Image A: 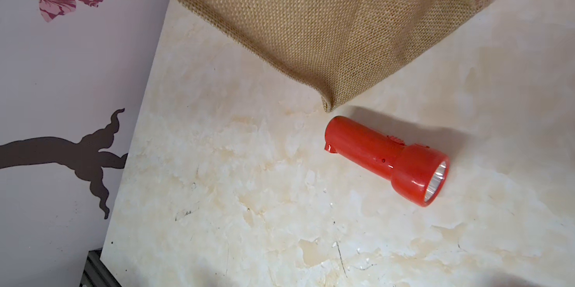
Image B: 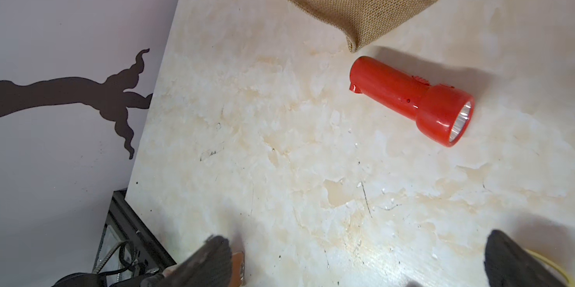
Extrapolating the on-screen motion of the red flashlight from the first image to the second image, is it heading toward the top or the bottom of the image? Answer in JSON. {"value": "the top"}
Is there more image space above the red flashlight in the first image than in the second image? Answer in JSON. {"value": "yes"}
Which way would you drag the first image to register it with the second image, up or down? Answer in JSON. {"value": "up"}
